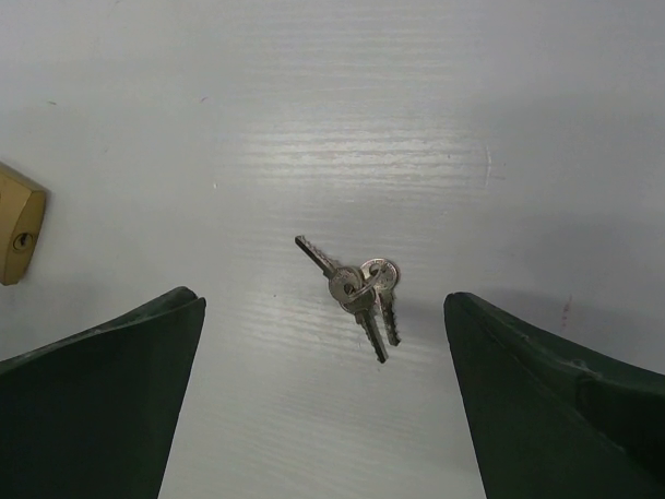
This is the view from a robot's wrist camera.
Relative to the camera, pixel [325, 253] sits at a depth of 9 inches.
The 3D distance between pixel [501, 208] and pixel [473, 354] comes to 4 inches.
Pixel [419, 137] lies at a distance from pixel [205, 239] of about 5 inches.
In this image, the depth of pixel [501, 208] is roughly 7 inches.
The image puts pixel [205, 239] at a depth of 9 inches.
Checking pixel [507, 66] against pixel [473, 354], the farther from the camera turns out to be pixel [507, 66].
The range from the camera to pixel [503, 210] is 7 inches.
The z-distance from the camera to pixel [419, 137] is 8 inches.
